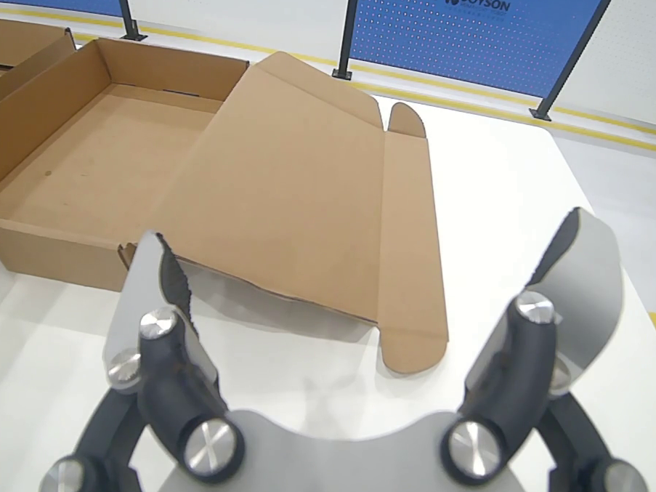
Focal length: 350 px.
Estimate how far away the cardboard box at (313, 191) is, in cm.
35.5
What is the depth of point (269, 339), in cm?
28.2
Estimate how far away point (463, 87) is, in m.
2.55
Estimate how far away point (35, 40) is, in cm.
44.9
